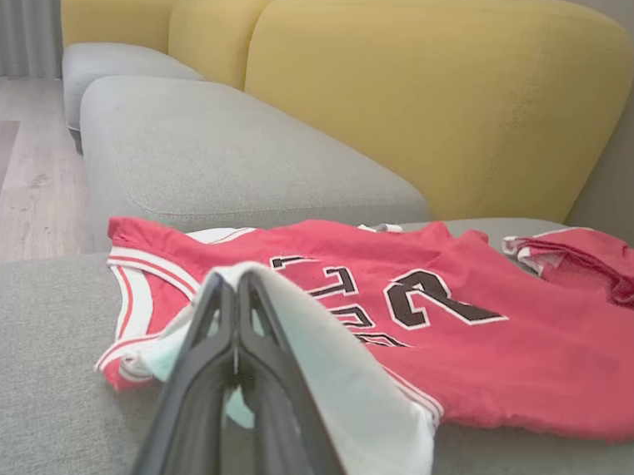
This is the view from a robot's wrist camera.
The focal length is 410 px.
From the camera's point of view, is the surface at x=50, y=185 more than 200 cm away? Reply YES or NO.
NO

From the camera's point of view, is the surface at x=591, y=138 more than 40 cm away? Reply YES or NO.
YES

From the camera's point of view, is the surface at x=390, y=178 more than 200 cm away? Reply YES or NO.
NO

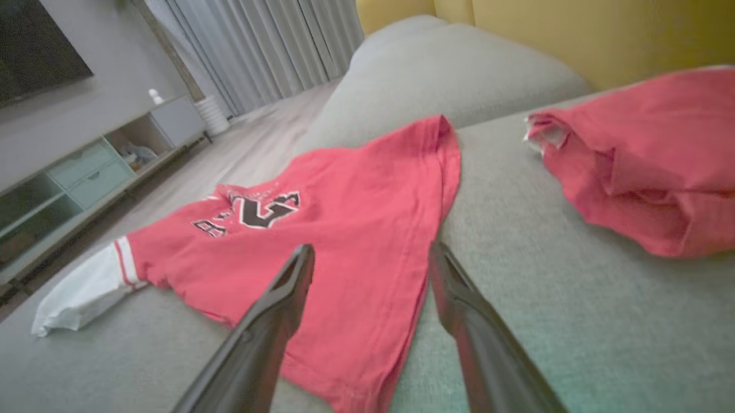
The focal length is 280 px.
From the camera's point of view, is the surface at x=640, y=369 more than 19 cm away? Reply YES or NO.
NO

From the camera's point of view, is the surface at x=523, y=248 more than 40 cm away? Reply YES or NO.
NO

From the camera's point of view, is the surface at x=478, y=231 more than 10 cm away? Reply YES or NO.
YES

